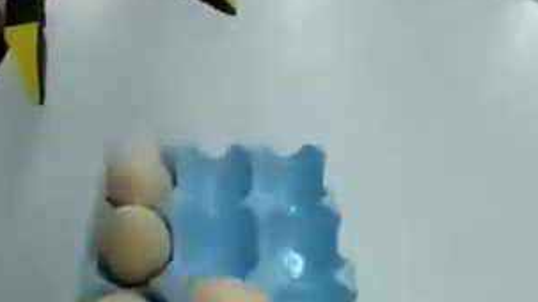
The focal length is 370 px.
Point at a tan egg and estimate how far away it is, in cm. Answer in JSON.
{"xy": [132, 235], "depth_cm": 18.0}
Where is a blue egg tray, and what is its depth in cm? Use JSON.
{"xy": [249, 214], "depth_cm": 20.8}
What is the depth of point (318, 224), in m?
0.21
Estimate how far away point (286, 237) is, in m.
0.21
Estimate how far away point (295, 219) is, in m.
0.22
